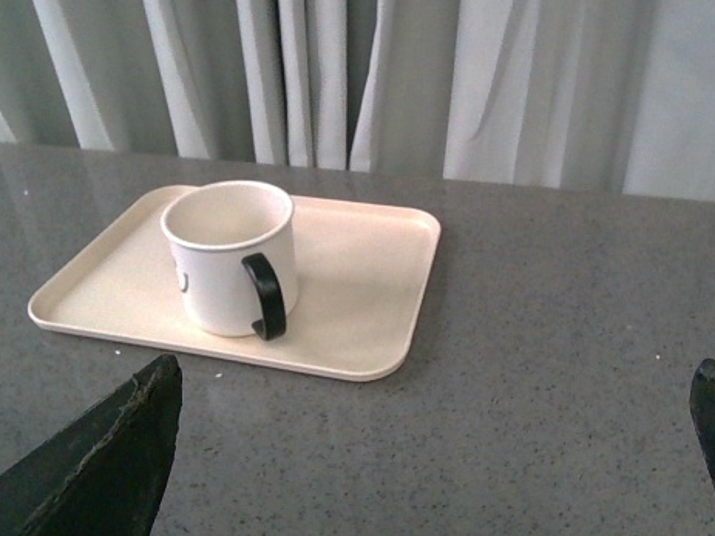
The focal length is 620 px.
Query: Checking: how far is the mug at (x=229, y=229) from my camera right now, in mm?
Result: 494
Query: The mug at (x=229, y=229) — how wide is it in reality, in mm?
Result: 85
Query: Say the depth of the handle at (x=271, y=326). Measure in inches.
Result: 16.8
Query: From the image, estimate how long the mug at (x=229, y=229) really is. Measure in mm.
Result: 121
